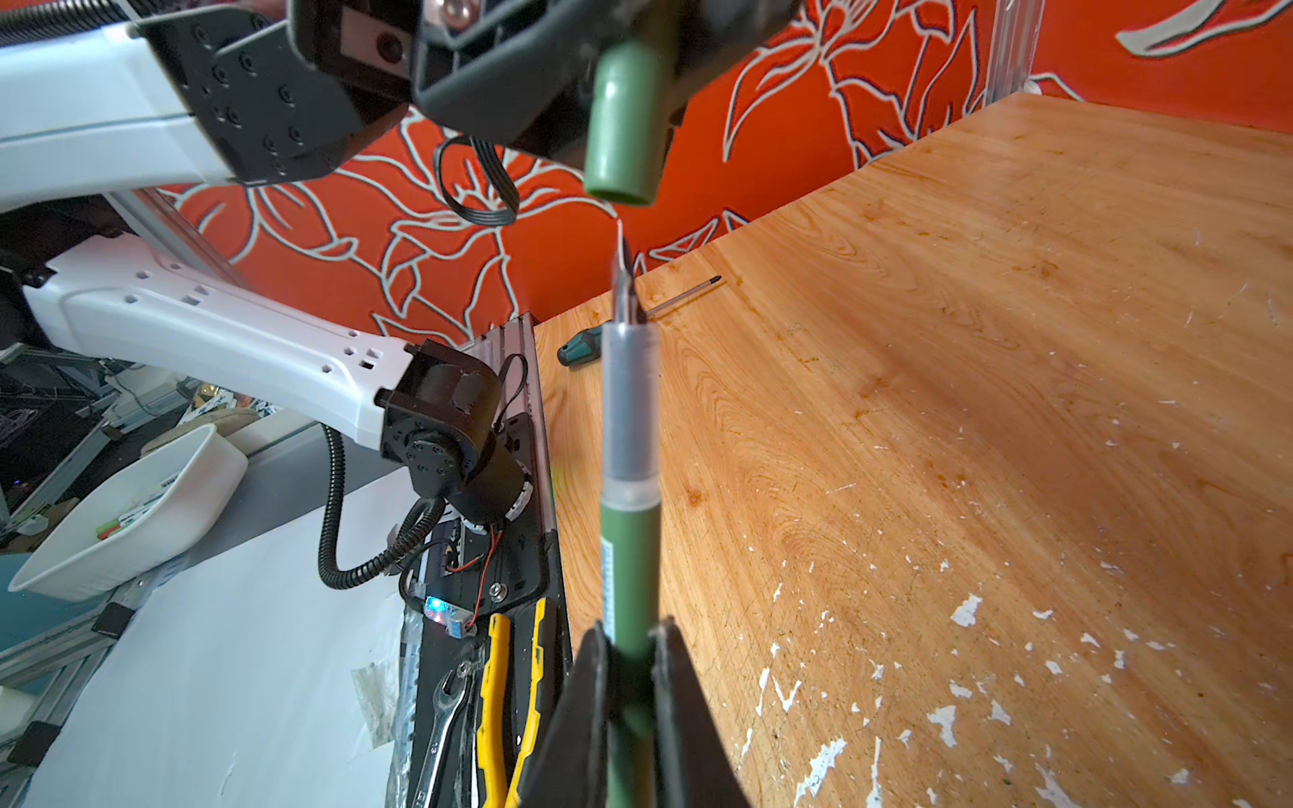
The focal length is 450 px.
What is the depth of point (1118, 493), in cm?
26.1
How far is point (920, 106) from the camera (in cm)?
62.9
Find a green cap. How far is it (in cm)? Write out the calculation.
Location: (623, 133)
Edges: (593, 95), (668, 105)
Size in pixels = √((668 - 593)² + (105 - 95)²) = 76 px
True size ≈ 1.3 cm
Depth = focal length × true size / size in pixels = 450 × 1.3 / 76 = 7.7 cm
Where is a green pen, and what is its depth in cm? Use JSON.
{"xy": [630, 546], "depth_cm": 8.5}
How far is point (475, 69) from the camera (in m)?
0.092
